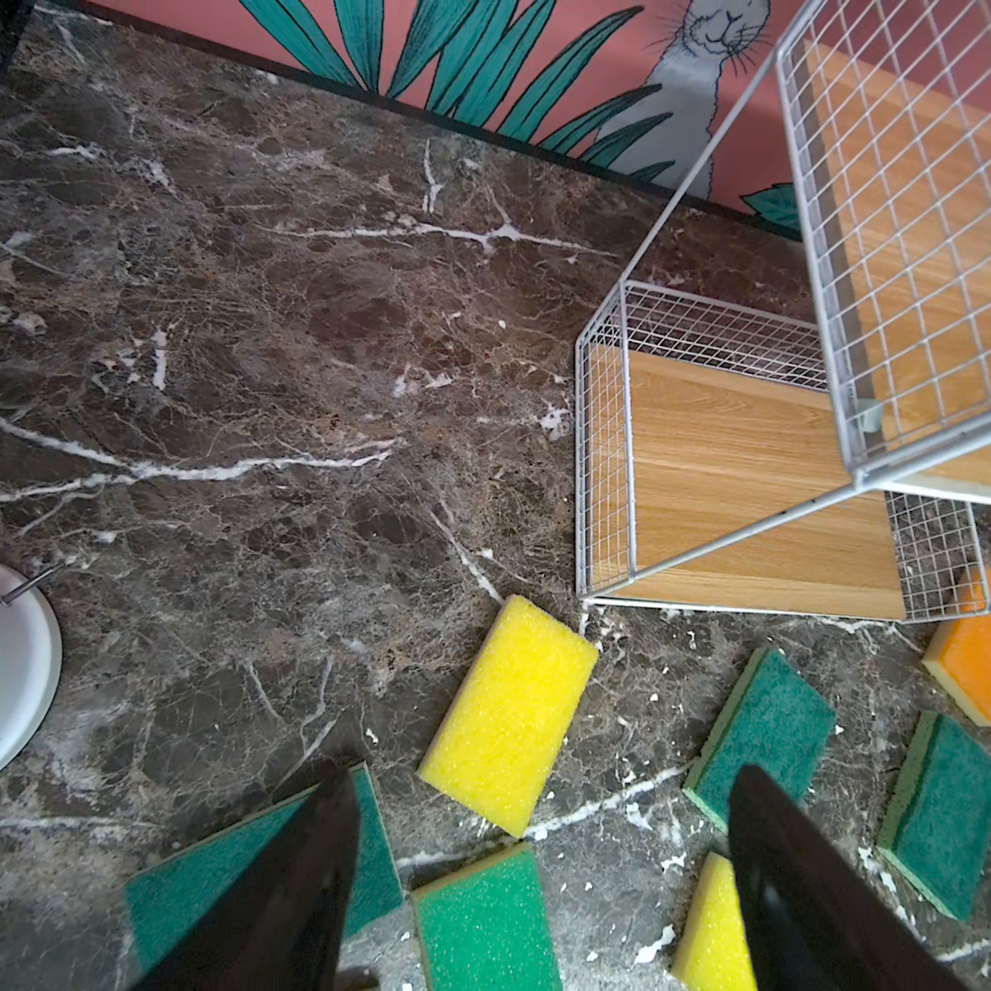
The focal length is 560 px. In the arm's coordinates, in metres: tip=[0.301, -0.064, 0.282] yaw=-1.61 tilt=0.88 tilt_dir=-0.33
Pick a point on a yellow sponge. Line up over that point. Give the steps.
Yellow sponge: pixel (498, 741)
Where the gripper would land: (386, 735)
Offset right in the picture ≈ 0.063 m
Offset up in the picture ≈ -0.004 m
Picture right, in the arm's axes = (cos(yaw), sin(yaw)) = (cos(-1.61), sin(-1.61)) = (-0.039, -0.999)
Picture up, in the arm's axes = (-sin(yaw), cos(yaw)) = (0.999, -0.039)
Move = offset right × picture right + offset up × picture up = 0.063 × (-0.039, -0.999) + (-0.004) × (0.999, -0.039) = (-0.006, -0.063) m
Goal = tip + move = (0.301, -0.064) + (-0.006, -0.063) = (0.295, -0.127) m
Length of the move = √((-0.006)² + (-0.063)²) = 0.063 m
Lined up before the move (within 0.02 m)? 0.063 ≥ 0.02, so no
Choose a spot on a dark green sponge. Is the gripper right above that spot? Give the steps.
Dark green sponge: pixel (178, 889)
Where the gripper would land: (386, 735)
Offset right in the picture ≈ -0.094 m
Offset up in the picture ≈ -0.063 m
Picture right, in the arm's axes = (cos(yaw), sin(yaw)) = (cos(-1.61), sin(-1.61)) = (-0.039, -0.999)
Picture up, in the arm's axes = (-sin(yaw), cos(yaw)) = (0.999, -0.039)
Move = offset right × picture right + offset up × picture up = -0.094 × (-0.039, -0.999) + (-0.063) × (0.999, -0.039) = (-0.059, 0.096) m
Goal = tip + move = (0.301, -0.064) + (-0.059, 0.096) = (0.242, 0.032) m
Length of the move = √((-0.059)² + 0.096²) = 0.113 m
Lined up (within 0.02 m)? 0.113 ≥ 0.02, so no
